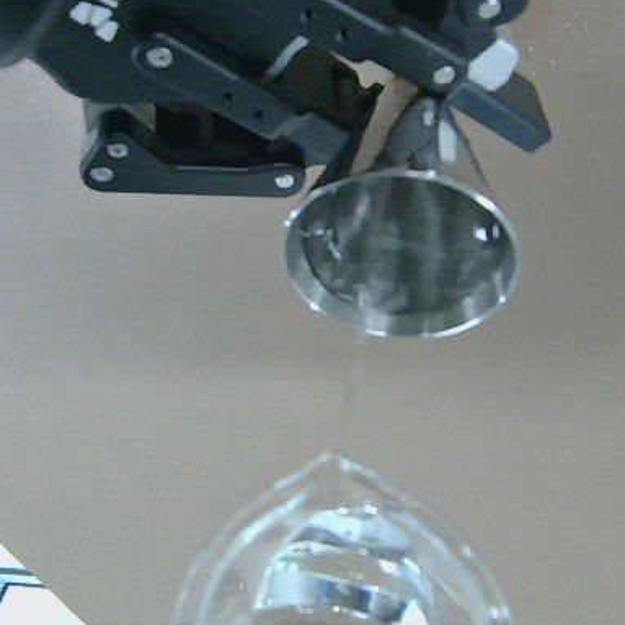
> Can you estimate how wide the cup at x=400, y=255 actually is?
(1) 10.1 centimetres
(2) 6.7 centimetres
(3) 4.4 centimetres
(3) 4.4 centimetres
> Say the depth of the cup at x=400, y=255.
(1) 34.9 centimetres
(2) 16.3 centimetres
(2) 16.3 centimetres
